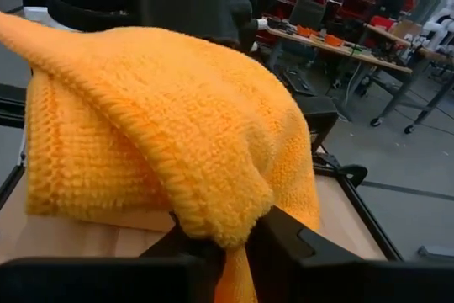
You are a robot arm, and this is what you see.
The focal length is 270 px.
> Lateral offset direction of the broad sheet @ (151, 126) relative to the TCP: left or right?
Left.
